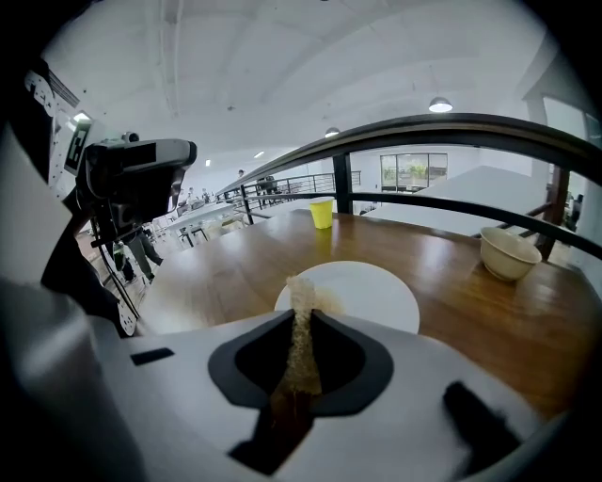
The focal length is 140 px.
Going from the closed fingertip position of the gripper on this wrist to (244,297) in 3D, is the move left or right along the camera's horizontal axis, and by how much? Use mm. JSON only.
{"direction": "left", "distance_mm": 82}

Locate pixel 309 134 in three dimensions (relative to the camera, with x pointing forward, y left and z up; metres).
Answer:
(4.419, -0.164, 3.896)

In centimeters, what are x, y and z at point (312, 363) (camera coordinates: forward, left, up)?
(9.2, -0.6, -9.8)

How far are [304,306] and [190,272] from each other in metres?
0.315

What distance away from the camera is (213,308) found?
17.0 cm

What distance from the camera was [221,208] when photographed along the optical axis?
1582 mm

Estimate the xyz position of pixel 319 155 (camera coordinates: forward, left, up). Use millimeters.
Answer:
(555, -60, 370)

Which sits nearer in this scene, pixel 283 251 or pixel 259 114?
pixel 283 251

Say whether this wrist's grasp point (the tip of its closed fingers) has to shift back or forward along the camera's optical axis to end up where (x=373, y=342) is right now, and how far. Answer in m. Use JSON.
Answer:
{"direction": "back", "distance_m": 0.048}

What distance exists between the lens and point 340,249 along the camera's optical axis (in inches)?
10.70

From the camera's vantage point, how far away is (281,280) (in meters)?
0.214

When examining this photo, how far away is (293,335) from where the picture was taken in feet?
0.319

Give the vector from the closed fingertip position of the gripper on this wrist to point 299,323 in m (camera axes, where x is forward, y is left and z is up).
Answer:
(-0.006, -0.002, -0.011)

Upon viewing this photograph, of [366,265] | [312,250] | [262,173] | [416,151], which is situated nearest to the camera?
[366,265]

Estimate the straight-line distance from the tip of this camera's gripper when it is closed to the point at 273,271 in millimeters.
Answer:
141

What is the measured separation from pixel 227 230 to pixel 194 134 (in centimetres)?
418.8

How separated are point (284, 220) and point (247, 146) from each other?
16.285ft

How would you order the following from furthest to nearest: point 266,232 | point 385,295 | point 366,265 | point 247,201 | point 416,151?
point 416,151
point 247,201
point 266,232
point 366,265
point 385,295

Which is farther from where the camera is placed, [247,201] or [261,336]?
[247,201]

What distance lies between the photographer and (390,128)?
305 millimetres

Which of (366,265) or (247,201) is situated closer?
(366,265)

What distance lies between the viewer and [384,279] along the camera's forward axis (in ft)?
0.553

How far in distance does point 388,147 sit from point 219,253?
1.915ft

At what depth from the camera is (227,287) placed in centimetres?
21.2

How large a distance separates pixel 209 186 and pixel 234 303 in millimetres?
5916

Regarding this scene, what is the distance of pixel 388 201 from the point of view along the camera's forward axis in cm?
42.5

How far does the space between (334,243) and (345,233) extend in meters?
0.055
